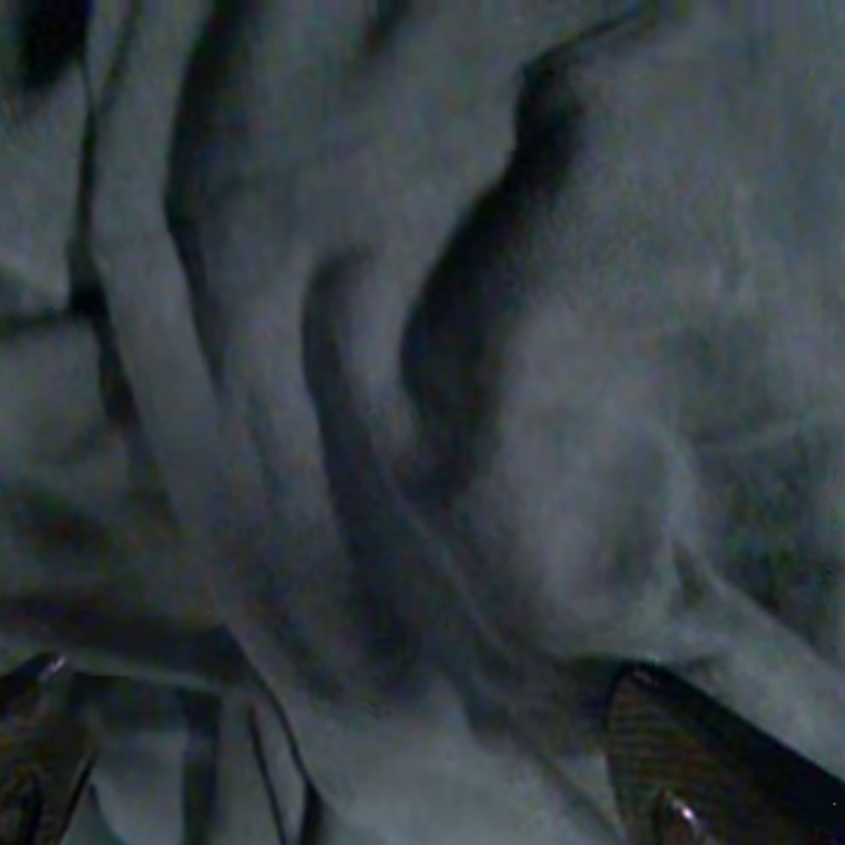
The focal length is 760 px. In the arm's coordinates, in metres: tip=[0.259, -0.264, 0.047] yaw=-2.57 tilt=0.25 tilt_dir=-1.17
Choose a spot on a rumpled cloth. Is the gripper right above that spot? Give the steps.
Rumpled cloth: pixel (545, 353)
Where the gripper would land: (341, 628)
Gap right in the picture ~ 0.026 m
Gap up in the picture ~ 0.043 m
Picture right, in the arm's axes = (cos(yaw), sin(yaw)) = (cos(-2.57), sin(-2.57)) = (-0.841, -0.541)
Picture up, in the arm's axes = (-sin(yaw), cos(yaw)) = (0.541, -0.841)
Move = gap right * picture right + gap up * picture up = 0.026 * (-0.841, -0.541) + 0.043 * (0.541, -0.841) = (0.001, -0.050) m
New position = tip + move = (0.259, -0.264) + (0.001, -0.050) = (0.260, -0.314) m
Length of the move = sqrt(0.001**2 + (-0.050)**2) = 0.050 m
Lined up (within 0.02 m)? 0.050 >= 0.02, so no
